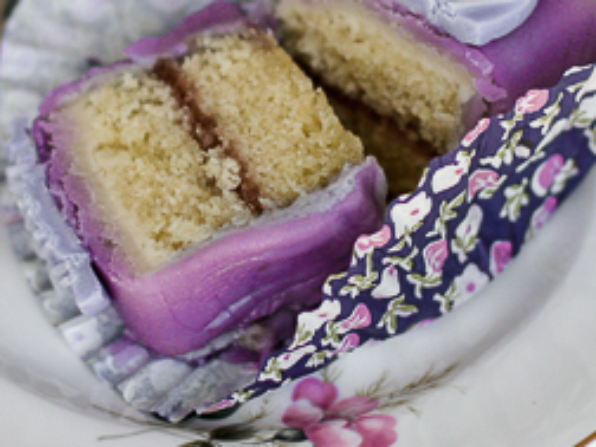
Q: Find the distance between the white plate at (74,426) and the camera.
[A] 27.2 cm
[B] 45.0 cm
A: A
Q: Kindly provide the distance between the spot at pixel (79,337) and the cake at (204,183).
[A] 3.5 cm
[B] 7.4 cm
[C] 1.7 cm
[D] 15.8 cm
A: A
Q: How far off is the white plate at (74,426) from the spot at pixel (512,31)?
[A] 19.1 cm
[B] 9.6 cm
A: B
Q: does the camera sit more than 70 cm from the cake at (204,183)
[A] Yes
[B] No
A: B
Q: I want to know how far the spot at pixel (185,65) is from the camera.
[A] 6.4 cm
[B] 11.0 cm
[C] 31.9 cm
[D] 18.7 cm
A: C
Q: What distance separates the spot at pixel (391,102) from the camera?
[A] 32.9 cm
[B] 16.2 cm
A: A
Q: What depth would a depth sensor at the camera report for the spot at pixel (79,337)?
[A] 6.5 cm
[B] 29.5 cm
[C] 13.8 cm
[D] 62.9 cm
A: B
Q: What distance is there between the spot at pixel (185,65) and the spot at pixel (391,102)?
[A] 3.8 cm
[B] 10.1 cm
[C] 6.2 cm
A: A
